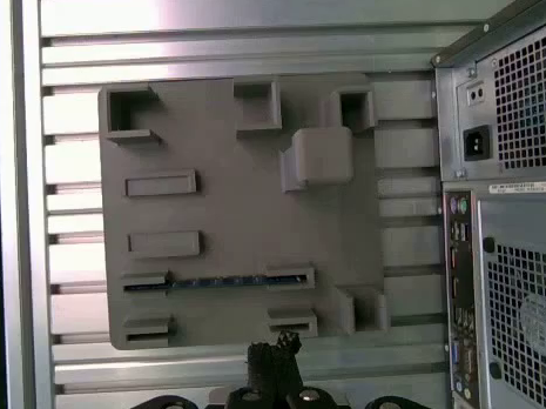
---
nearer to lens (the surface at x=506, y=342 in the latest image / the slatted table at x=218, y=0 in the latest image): the surface at x=506, y=342 in the latest image
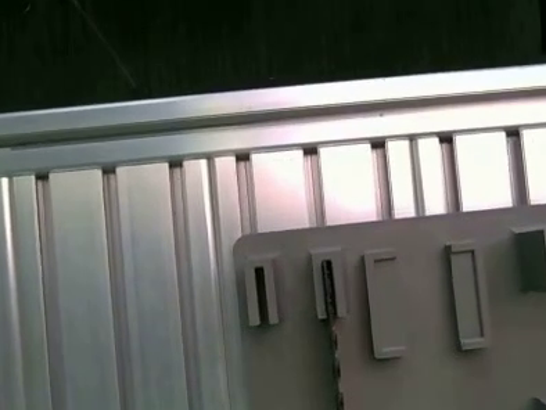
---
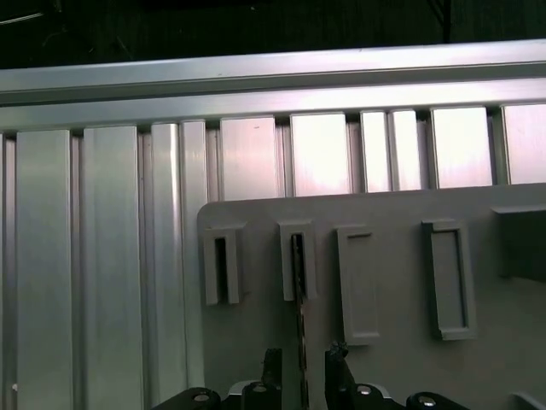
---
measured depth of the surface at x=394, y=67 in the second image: 1127 mm
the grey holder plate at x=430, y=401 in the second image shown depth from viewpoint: 295 mm
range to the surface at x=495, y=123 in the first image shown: 320 mm
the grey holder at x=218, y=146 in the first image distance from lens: 363 mm
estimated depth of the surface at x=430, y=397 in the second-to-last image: 295 mm
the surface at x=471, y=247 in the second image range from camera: 292 mm
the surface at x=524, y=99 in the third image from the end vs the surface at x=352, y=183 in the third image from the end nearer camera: the surface at x=524, y=99 in the third image from the end
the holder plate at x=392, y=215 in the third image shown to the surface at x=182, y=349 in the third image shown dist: 134 mm
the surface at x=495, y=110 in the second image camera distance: 316 mm
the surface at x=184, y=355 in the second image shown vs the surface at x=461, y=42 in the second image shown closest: the surface at x=184, y=355 in the second image shown
